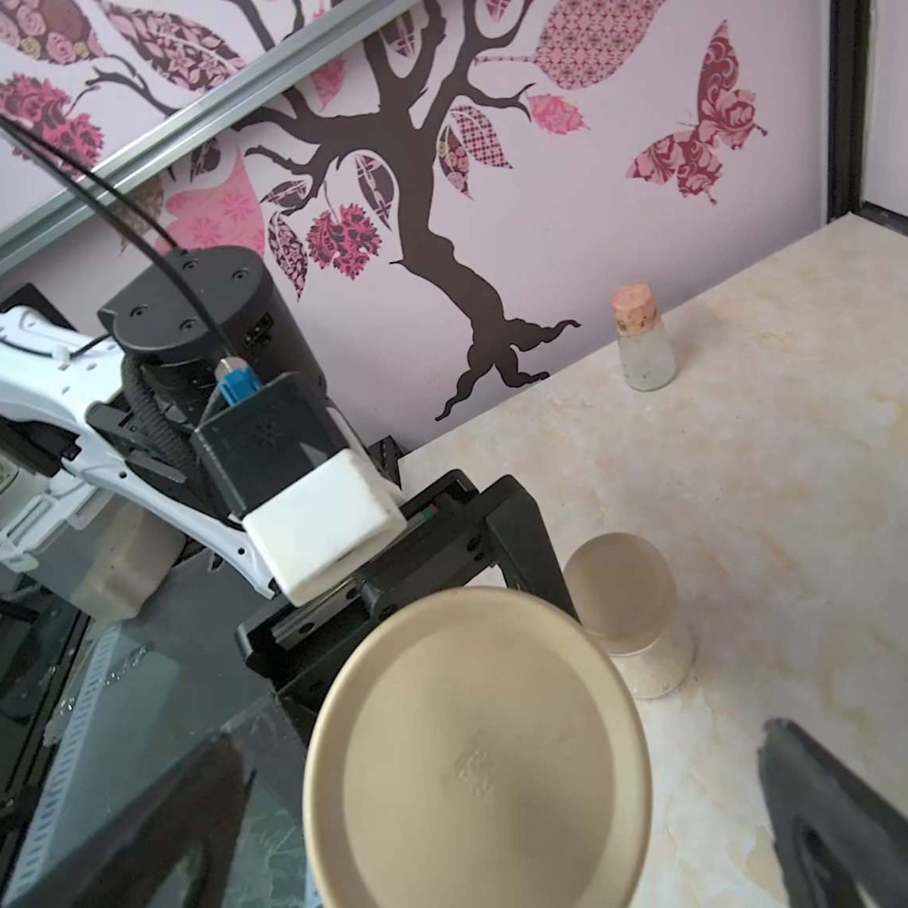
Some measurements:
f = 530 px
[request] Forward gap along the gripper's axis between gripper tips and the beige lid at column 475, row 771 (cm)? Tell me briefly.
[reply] About 2cm.
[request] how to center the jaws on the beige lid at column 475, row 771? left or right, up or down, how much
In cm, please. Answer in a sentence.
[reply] Go 1cm left and 3cm down.
